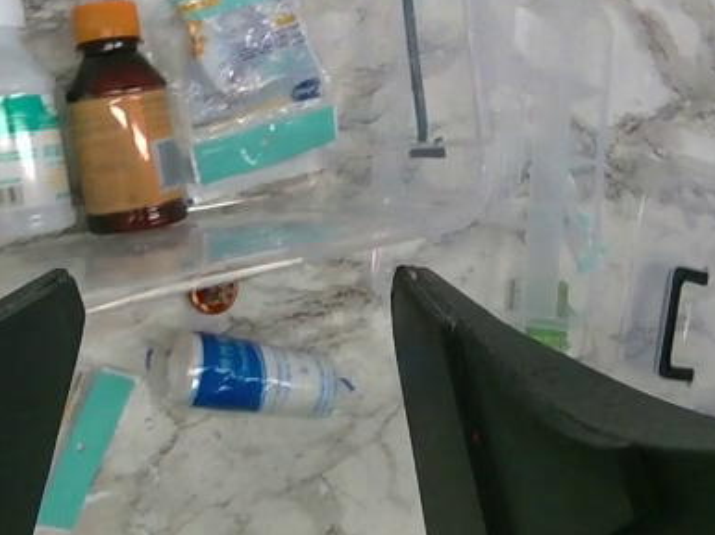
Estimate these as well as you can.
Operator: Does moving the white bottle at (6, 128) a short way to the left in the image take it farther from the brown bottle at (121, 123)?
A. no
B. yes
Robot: B
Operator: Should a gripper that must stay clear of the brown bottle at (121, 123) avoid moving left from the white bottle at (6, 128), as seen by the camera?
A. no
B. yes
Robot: A
